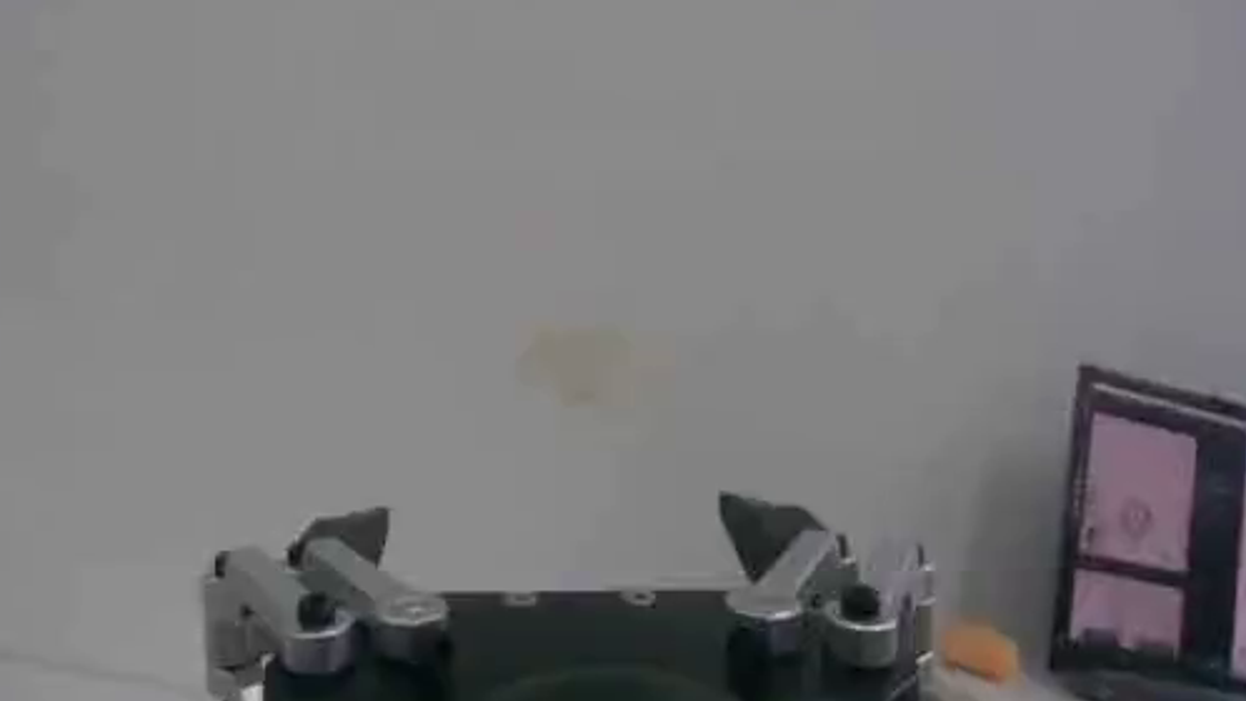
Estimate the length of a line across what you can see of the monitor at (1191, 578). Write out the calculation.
True size ≈ 23.8 cm
Edges: (1182, 677), (1209, 398)
Size in pixels = sqrt((1209 - 1182)^2 + (677 - 398)^2) = 280 px
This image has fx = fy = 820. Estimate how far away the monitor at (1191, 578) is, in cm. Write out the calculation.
Depth = focal length * true size / size in pixels = 820 * 23.8 / 280 = 69.7 cm
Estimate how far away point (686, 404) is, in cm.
70.2
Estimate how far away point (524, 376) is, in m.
0.679
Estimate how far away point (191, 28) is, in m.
0.639
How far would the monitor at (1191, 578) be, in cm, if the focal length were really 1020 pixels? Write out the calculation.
Depth = focal length * true size / size in pixels = 1020 * 23.8 / 280 = 86.7 cm
